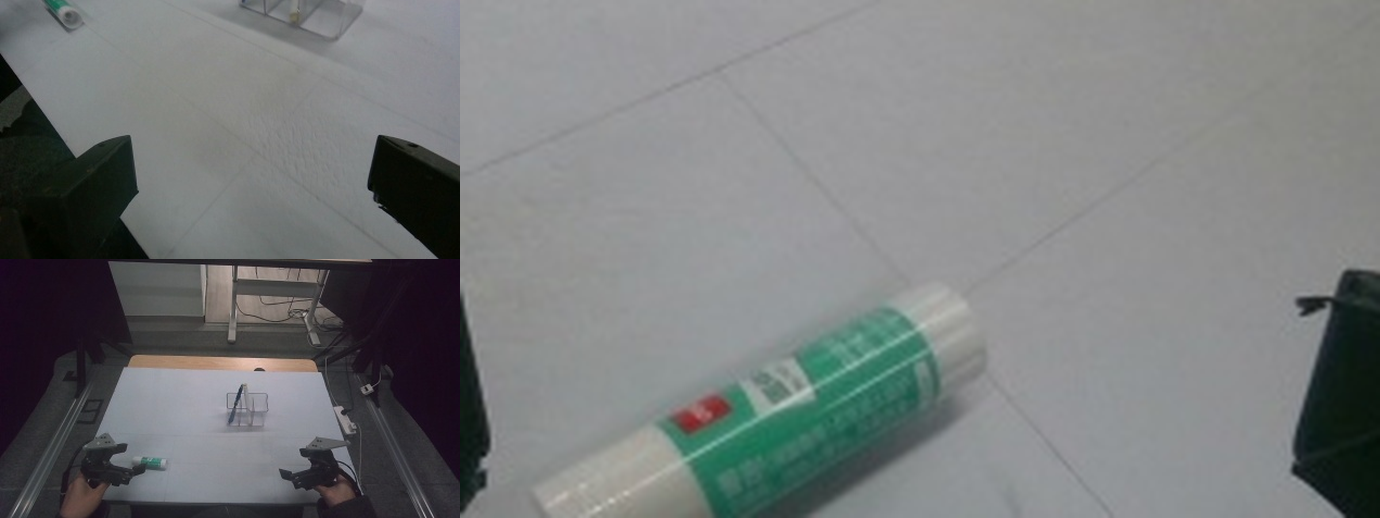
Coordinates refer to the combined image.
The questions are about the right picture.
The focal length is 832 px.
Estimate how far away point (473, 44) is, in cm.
21.3
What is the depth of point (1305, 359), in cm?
22.6
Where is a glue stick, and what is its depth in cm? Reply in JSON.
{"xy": [763, 440], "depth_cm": 15.7}
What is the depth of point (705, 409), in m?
0.158
